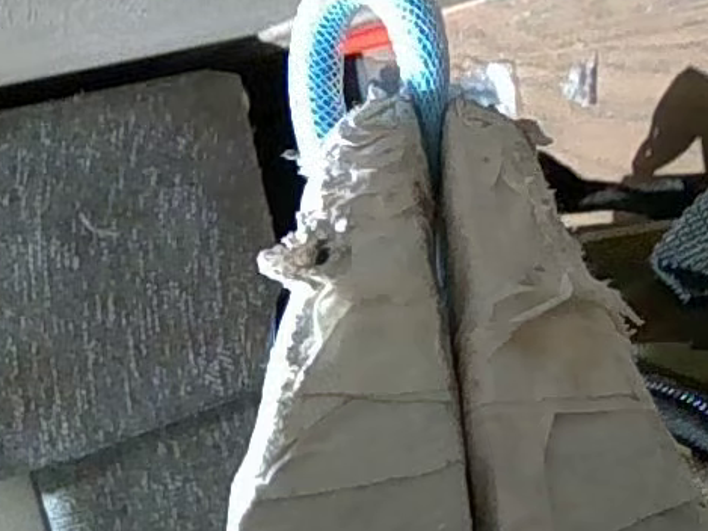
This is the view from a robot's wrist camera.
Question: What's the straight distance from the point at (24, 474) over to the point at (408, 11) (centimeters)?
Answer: 64.3cm

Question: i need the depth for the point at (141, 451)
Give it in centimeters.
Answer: 73.3cm

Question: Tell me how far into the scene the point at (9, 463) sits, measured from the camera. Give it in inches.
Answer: 27.4in

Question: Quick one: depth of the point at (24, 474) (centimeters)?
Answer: 70.1cm

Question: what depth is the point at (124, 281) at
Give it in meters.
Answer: 0.713m

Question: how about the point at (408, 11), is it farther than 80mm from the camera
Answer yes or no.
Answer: Yes

